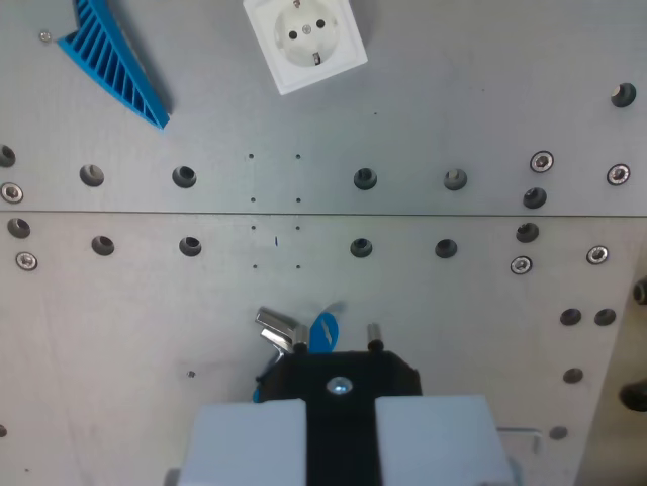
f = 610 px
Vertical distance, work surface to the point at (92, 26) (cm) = 2.6
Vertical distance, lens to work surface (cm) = 44.9
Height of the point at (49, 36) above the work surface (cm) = 4.2
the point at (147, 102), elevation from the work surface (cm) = 3.2
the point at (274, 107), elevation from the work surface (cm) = 0.0
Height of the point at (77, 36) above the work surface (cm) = 3.1
